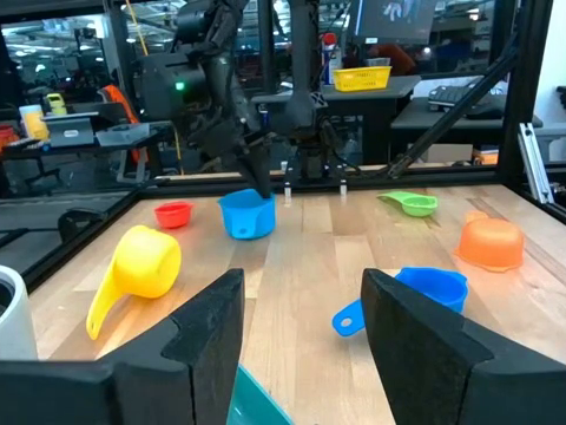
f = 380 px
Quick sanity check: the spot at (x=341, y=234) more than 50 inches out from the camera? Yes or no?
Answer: no
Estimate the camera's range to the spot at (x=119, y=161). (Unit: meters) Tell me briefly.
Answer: The spot at (x=119, y=161) appears at a camera distance of 3.131 meters.
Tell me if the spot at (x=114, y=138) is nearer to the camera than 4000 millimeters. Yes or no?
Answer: yes
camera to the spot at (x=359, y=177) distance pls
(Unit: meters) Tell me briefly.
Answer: The camera is separated from the spot at (x=359, y=177) by 0.749 meters.
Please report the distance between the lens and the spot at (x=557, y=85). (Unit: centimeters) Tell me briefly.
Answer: The depth of the spot at (x=557, y=85) is 288.7 centimeters.
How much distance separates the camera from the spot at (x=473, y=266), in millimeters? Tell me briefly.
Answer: The spot at (x=473, y=266) is at a depth of 466 millimeters.
